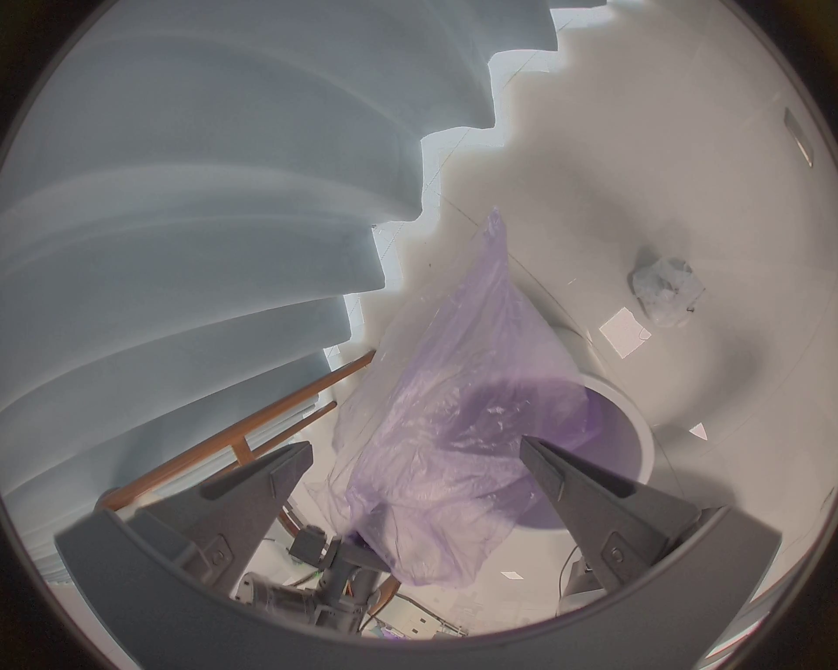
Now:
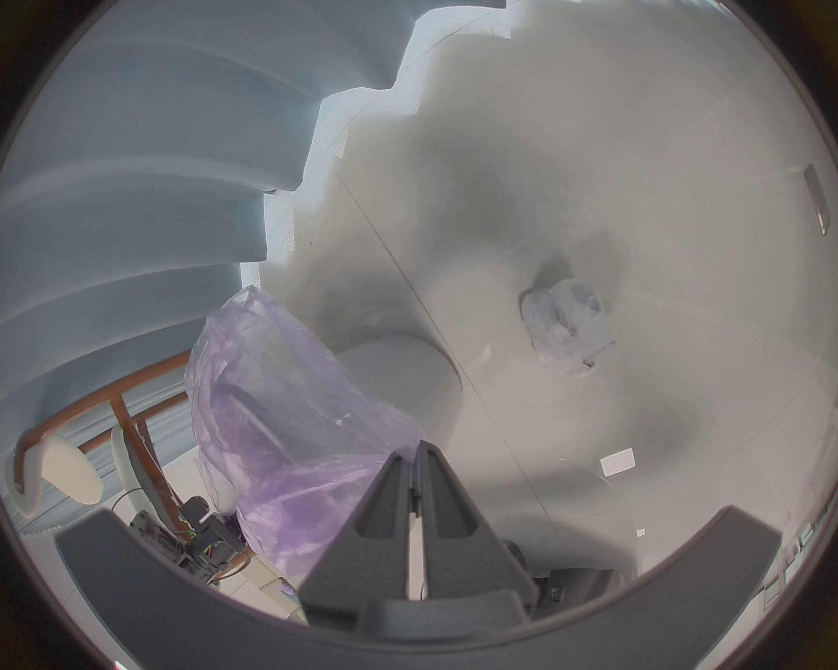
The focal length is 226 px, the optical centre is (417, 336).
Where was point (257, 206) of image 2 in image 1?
[369, 240]
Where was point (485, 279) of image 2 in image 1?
[600, 269]
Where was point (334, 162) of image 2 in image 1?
[442, 192]
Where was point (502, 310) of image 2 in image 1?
[617, 290]
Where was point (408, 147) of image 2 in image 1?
[515, 174]
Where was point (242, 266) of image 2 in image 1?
[343, 300]
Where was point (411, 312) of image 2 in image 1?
[543, 307]
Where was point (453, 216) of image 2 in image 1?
[567, 224]
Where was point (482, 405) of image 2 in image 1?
[611, 372]
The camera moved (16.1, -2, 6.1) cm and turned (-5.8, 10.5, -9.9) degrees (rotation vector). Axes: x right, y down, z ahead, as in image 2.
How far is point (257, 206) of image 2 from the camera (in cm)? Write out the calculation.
Same point in image 1: (369, 240)
Lens distortion: too large to triangulate
Depth ~ 33.1 cm
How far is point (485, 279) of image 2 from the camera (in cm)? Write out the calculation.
Same point in image 1: (600, 269)
Lens distortion: too large to triangulate
Depth ~ 25.9 cm
